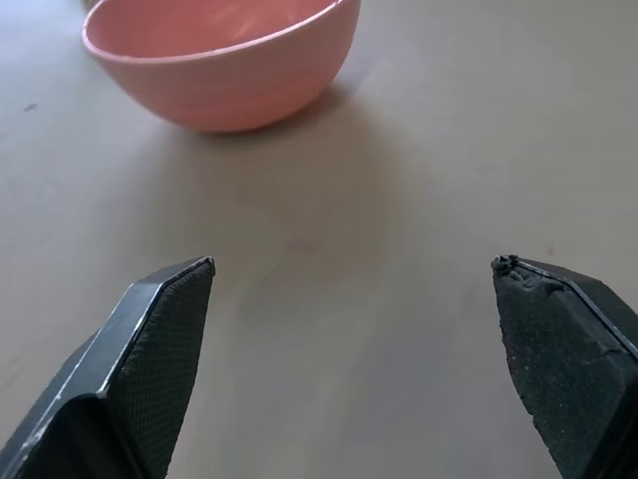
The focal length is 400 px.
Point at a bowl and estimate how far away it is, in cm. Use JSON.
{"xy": [219, 60], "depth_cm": 14.0}
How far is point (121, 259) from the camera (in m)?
0.157
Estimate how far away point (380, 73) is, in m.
0.210
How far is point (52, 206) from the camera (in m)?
0.185
